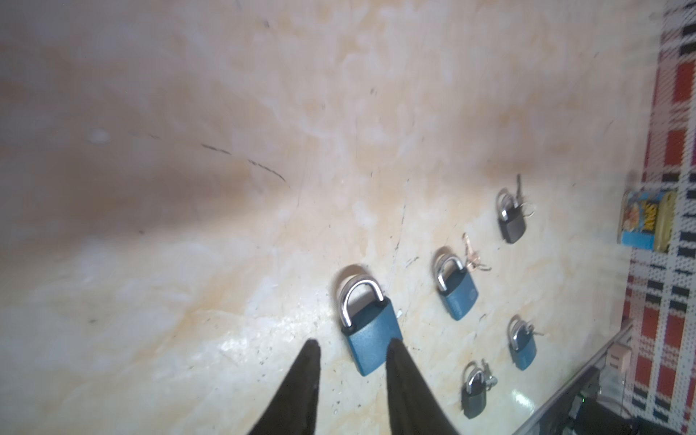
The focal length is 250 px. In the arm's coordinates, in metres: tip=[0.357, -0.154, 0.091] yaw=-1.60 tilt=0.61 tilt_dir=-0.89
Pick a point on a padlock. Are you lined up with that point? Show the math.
Padlock: at (371, 330)
Where the gripper would land if it went straight down: (293, 285)
Gap right in the image ≈ 0.054 m
Gap up in the image ≈ -0.037 m
Image right, in the arm's axes = (cos(yaw), sin(yaw)) = (cos(-1.60), sin(-1.60)) = (-0.029, -1.000)
Image up, in the arm's axes = (-sin(yaw), cos(yaw)) = (1.000, -0.029)
Move = gap right · image right + gap up · image up = 0.054 · (-0.029, -1.000) + (-0.037) · (1.000, -0.029) = (-0.039, -0.053) m
New position = tip + move = (0.357, -0.154) + (-0.039, -0.053) = (0.318, -0.207) m
Distance to move = √((-0.039)² + (-0.053)²) = 0.066 m
Lined up (within 0.02 m)? 0.066 ≥ 0.02, so no
